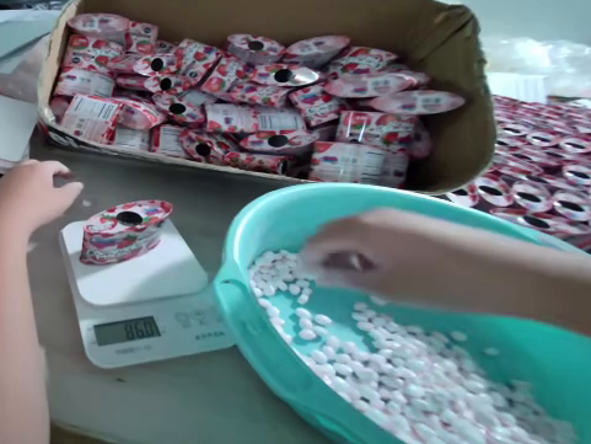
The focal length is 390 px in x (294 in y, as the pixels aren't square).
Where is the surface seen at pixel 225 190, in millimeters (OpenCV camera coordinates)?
(-90, -55, 601)

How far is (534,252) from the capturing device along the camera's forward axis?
294mm

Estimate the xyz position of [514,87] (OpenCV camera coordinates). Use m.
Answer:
(0.464, -0.422, 1.167)

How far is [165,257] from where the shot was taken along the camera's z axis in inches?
15.35

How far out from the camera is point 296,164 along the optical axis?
561mm

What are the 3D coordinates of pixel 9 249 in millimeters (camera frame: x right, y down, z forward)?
(-202, 38, 253)

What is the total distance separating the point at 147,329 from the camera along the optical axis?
34.1cm

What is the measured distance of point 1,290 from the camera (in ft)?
0.782

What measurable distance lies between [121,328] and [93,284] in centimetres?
5.2

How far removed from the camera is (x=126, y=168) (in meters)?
0.545

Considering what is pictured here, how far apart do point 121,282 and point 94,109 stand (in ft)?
0.942

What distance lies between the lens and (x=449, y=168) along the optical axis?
0.598m

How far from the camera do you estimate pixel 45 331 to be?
319 mm

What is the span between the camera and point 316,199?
0.423 meters
